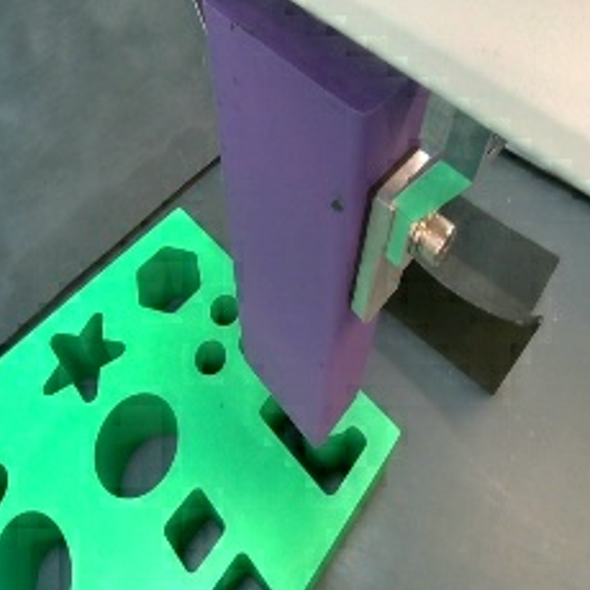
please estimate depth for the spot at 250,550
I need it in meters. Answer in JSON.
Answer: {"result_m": 0.220}
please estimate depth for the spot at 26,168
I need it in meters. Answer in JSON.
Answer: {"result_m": 0.339}
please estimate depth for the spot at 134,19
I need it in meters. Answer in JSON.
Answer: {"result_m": 0.394}
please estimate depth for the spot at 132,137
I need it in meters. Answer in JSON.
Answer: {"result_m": 0.392}
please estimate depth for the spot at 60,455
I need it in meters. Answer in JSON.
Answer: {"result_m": 0.241}
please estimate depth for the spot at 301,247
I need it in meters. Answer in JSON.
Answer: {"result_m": 0.136}
